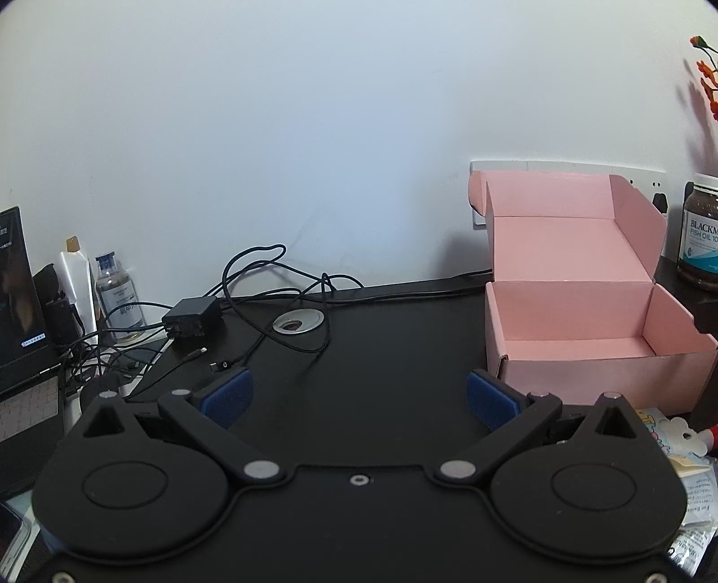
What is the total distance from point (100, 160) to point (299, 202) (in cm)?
36.1

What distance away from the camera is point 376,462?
18.5 cm

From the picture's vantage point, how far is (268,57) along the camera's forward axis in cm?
36.1

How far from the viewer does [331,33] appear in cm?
35.1

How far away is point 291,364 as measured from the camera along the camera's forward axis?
0.973 feet

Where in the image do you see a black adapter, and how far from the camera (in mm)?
[193, 316], 346 mm

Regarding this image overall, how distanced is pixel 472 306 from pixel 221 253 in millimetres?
346

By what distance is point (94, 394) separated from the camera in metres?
0.261

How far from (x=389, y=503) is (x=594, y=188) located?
1.194ft

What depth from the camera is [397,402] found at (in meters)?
0.234

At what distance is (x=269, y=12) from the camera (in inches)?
13.17

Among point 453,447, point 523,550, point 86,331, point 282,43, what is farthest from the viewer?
point 86,331

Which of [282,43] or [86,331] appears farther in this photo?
[86,331]

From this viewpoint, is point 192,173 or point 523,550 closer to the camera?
point 523,550

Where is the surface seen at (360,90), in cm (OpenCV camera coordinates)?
(0.1, -26.4, 38.1)

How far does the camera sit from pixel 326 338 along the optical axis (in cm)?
32.5

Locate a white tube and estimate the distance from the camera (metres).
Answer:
[76,287], 0.421 metres

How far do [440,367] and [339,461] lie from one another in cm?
11.9

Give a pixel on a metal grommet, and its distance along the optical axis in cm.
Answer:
(297, 322), 36.7 cm

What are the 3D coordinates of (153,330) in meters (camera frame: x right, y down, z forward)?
(-0.316, 0.058, 0.443)

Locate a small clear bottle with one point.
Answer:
[118,296]
